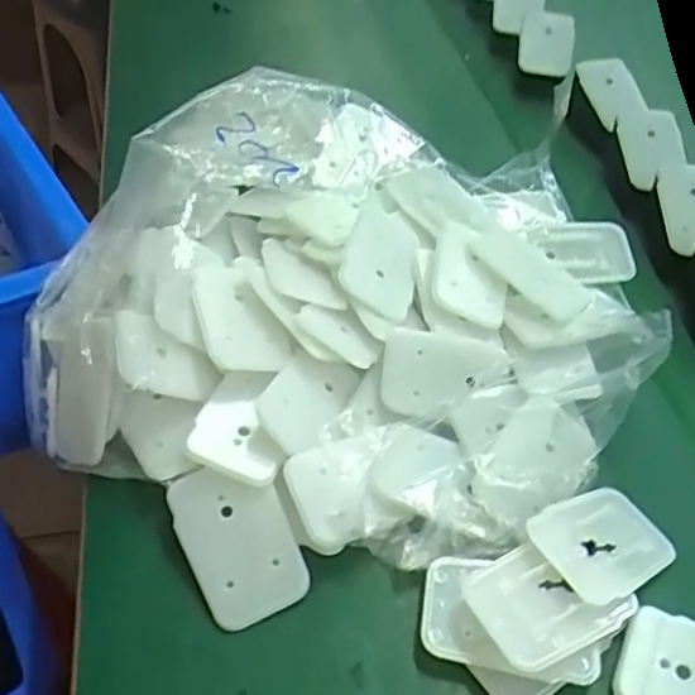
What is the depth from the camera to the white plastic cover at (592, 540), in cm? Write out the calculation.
Edge pixels: (559, 502), (635, 590)
Actual size across the view ≈ 5.0 cm
Size in pixels = √((635 − 559)² + (590 − 502)²) = 116 px
Focal length ≈ 730 px
Depth = focal length × actual size ÷ size in pixels = 730 × 5.0 ÷ 116 = 31.5 cm
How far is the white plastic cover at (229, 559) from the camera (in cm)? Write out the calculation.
Edge pixels: (204, 467), (272, 615)
Actual size across the view ≈ 7.0 cm
Size in pixels = √((272 − 204)² + (615 − 467)²) = 163 px
Depth = focal length × actual size ÷ size in pixels = 730 × 7.0 ÷ 163 = 31.3 cm
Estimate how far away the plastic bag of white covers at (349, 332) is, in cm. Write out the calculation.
Edge pixels: (548, 145), (174, 532)
Actual size across the view ≈ 27.9 cm
Size in pixels = √((548 − 174)² + (532 − 145)²) = 538 px
Depth = focal length × actual size ÷ size in pixels = 730 × 27.9 ÷ 538 = 37.9 cm
